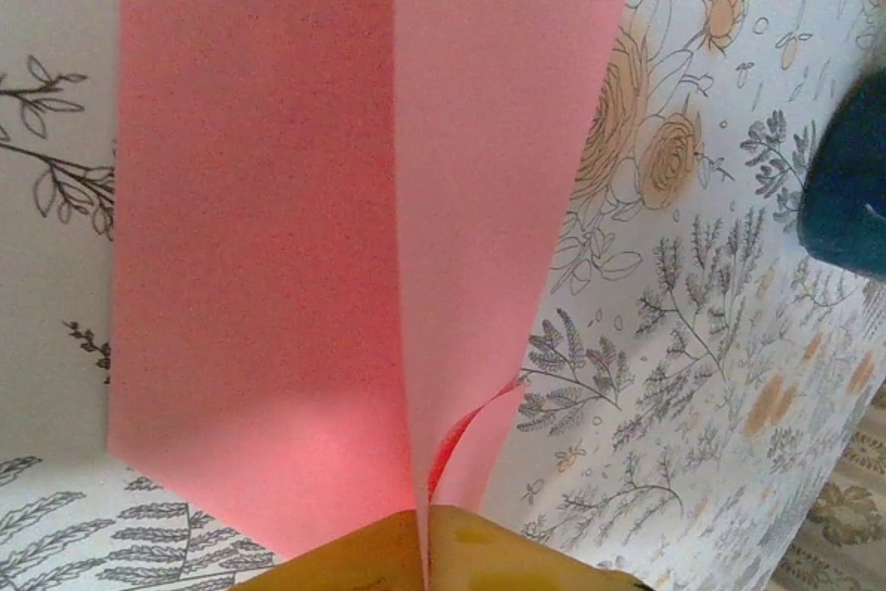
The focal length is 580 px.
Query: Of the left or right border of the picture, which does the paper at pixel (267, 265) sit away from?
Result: Right
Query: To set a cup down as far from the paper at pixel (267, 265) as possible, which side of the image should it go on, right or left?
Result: Right
